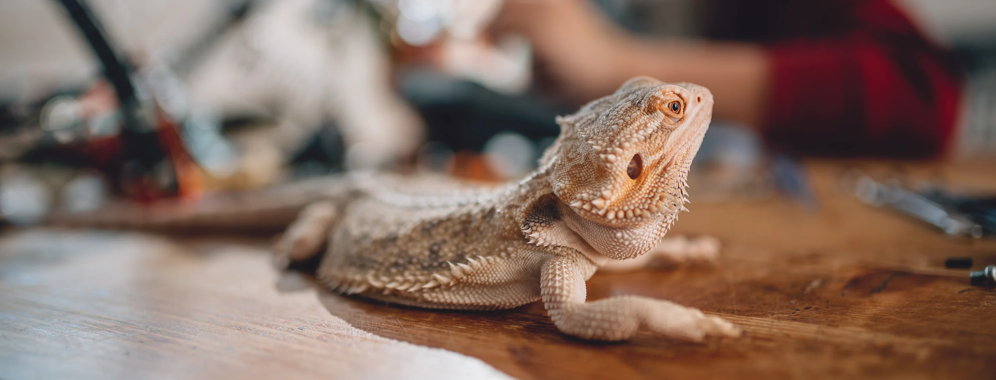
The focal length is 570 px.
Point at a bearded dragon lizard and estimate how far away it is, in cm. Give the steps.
Pixel: (505, 221)
Edge pixels: (87, 221), (684, 201)
Apparent size = √((684 - 87)² + (221 - 201)²) = 597 px
Real size ≈ 24.9 cm
Depth = focal length · real size / apparent size = 570 · 24.9 / 597 = 23.8 cm
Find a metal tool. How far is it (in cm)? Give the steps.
Pixel: (914, 206)
Edge pixels: (854, 183), (981, 233)
Apparent size = √((981 - 854)² + (233 - 183)²) = 136 px
Real size ≈ 9.4 cm
Depth = focal length · real size / apparent size = 570 · 9.4 / 136 = 39.4 cm
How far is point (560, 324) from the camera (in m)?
0.211
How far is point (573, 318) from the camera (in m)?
0.207
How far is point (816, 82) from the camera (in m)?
0.510
